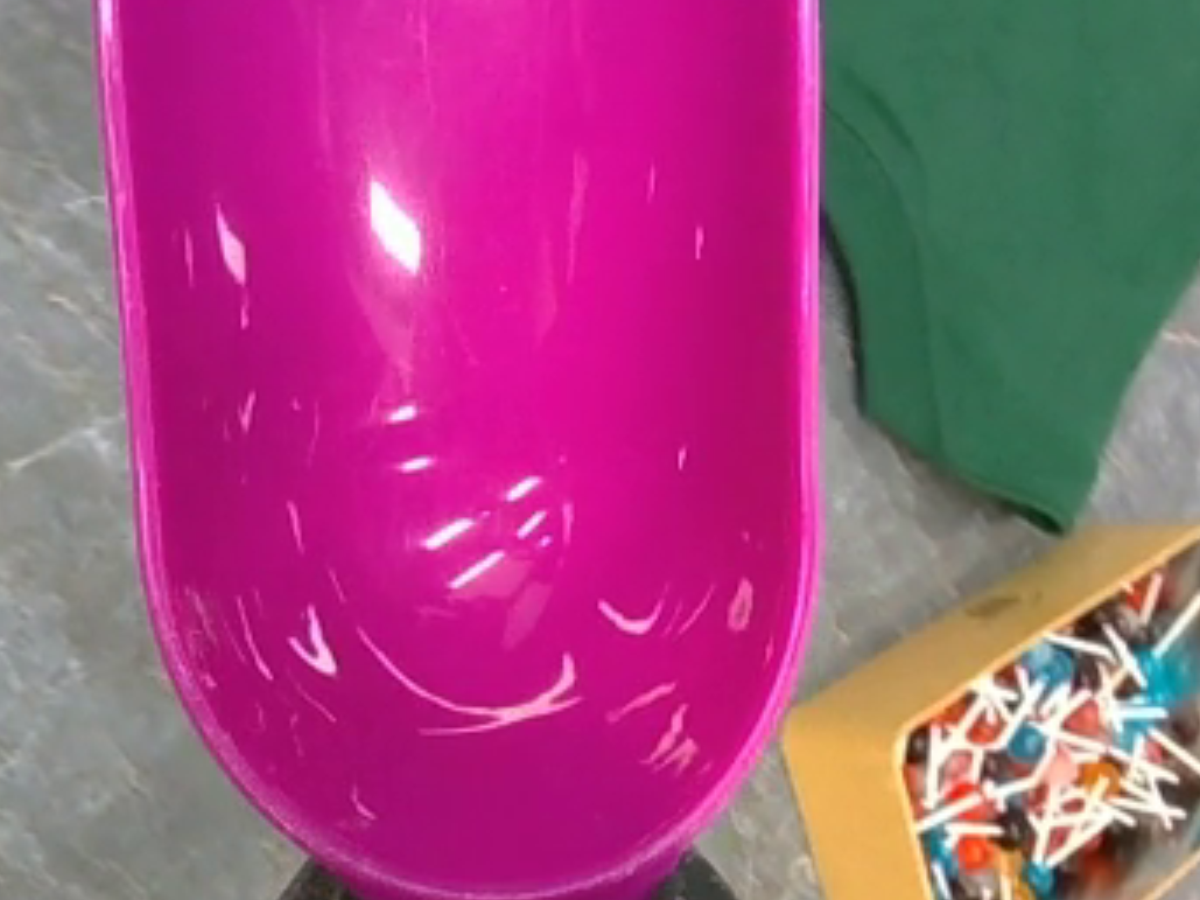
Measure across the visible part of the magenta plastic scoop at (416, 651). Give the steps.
Physical span ~ 5.3 cm
Edge pixels: (166, 651), (795, 651)
Apparent span = 795 - 166 = 629 px
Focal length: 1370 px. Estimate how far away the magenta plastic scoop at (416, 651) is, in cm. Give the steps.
Distance = focal length * physical span / apparent span = 1370 * 5.3 / 629 = 11.5 cm
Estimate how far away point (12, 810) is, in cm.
31.8
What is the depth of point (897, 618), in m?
0.476
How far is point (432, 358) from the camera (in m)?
0.120
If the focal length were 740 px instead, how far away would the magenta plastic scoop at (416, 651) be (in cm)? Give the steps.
Distance = focal length * physical span / apparent span = 740 * 5.3 / 629 = 6.2 cm
